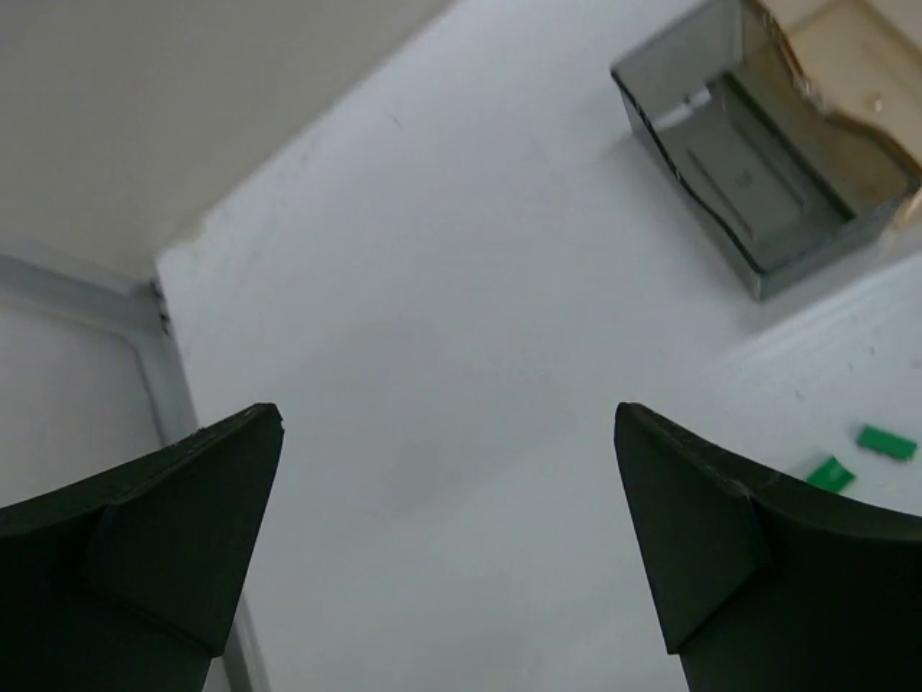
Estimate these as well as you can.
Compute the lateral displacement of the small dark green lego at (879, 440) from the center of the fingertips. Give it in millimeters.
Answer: Right by 221 mm
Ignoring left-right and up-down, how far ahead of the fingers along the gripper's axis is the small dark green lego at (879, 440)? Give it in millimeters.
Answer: 65 mm
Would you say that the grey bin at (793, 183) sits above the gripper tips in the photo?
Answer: Yes
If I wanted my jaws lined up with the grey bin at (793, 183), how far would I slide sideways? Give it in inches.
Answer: Right by 8.1 in
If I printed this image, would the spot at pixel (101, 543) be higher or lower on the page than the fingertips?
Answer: Lower
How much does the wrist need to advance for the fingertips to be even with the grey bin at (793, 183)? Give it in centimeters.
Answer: 21.1 cm
